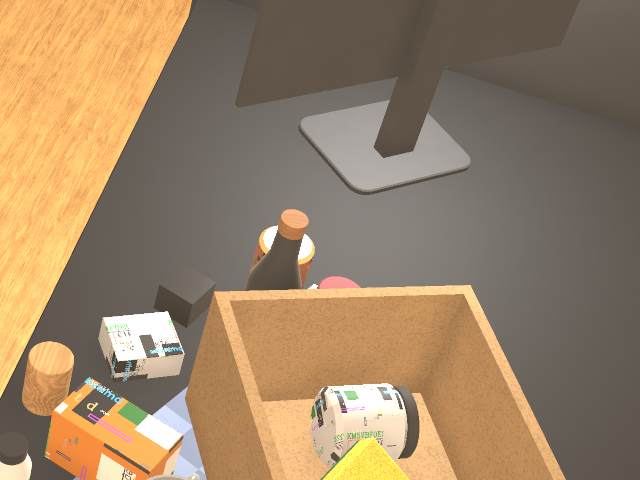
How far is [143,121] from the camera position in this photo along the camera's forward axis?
1.908 meters

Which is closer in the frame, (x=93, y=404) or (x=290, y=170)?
(x=93, y=404)

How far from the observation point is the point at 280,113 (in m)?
2.001

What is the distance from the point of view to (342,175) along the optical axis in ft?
6.279

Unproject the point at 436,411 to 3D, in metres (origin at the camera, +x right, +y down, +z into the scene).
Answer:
(0.135, 0.199, 1.608)

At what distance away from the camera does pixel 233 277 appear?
1721 mm

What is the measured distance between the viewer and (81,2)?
3.689 m

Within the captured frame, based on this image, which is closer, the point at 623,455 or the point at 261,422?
the point at 261,422

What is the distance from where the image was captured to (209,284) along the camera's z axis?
64.68 inches

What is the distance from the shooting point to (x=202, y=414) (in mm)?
1490

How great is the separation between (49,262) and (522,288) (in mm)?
1382

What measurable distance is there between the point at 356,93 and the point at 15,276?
1.095 m

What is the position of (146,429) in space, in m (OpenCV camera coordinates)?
(-0.177, 0.193, 1.411)

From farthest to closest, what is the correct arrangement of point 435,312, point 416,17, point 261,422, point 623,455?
point 416,17, point 623,455, point 435,312, point 261,422

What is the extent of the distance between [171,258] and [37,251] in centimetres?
130.4

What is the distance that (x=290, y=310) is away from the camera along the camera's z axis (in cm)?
147.9

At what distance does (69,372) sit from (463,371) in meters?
0.432
